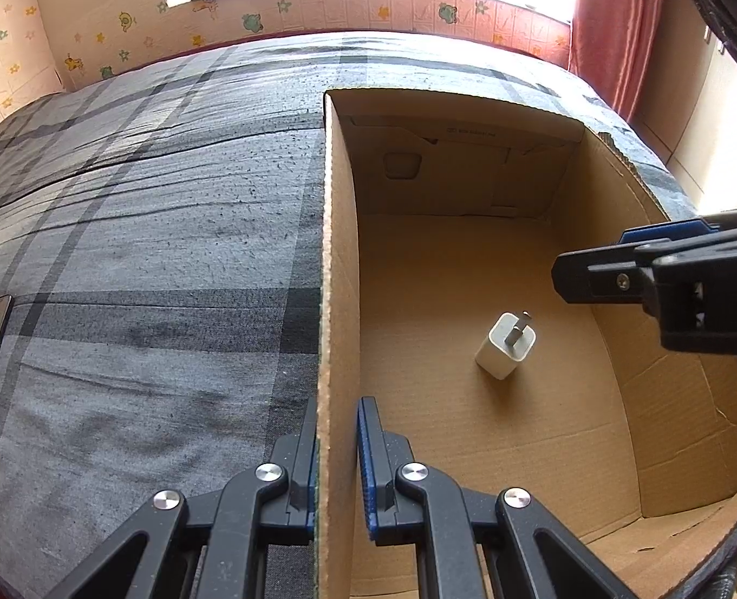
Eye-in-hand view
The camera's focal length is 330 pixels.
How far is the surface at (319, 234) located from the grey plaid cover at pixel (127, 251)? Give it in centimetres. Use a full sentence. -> The distance from the surface at (319, 234) to the grey plaid cover at pixel (127, 251) is 19.3 centimetres.
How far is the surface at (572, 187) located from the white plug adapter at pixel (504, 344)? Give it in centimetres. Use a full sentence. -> The distance from the surface at (572, 187) to the white plug adapter at pixel (504, 344) is 17.7 centimetres.
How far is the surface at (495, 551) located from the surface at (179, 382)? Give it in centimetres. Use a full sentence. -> The distance from the surface at (495, 551) to the surface at (179, 382) is 20.4 centimetres.
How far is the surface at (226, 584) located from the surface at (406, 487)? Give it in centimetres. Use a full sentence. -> The distance from the surface at (226, 584) to the surface at (406, 487) is 4.9 centimetres.
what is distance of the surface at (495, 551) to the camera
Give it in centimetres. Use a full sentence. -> Along the camera's viewing axis, the surface at (495, 551) is 6.0 centimetres out.
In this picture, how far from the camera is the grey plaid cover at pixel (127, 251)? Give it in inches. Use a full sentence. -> In camera coordinates, the grey plaid cover at pixel (127, 251) has a depth of 10.3 inches.
